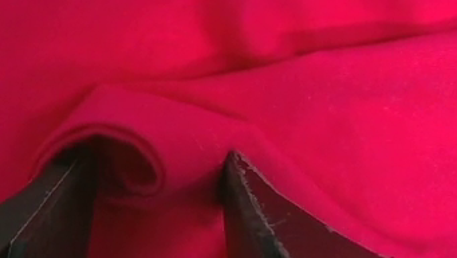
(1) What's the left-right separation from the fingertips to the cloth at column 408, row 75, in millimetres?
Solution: 83 millimetres to the right
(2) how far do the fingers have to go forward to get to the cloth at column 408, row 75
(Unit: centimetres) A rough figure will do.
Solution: 3 centimetres
